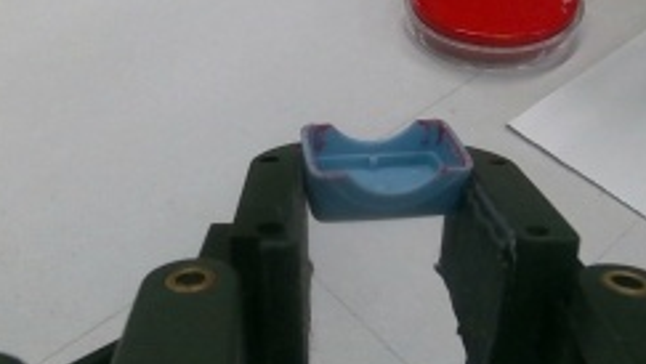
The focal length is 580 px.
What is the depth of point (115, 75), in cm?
25.9
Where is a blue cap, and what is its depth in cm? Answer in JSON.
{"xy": [386, 171], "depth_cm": 11.2}
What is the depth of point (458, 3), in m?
0.259
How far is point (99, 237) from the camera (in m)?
0.205
